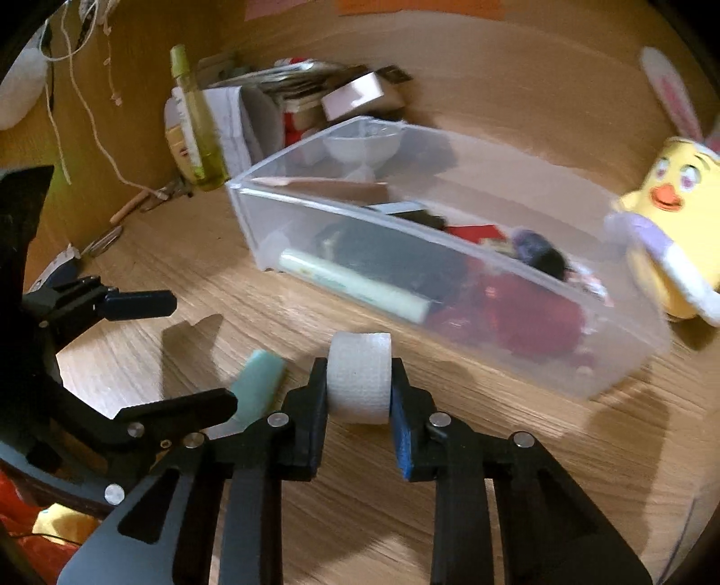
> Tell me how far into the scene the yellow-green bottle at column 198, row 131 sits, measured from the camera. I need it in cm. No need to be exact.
It's roughly 26 cm from the lens.
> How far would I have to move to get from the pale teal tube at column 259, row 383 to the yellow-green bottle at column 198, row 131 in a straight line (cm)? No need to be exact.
That's roughly 32 cm.
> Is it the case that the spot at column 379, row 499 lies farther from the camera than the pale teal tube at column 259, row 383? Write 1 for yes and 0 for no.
0
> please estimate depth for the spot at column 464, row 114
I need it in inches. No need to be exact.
I'd say 10 in.
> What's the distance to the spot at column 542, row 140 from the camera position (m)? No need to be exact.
0.23 m, roughly.
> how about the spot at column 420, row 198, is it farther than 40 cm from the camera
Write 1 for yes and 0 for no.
0
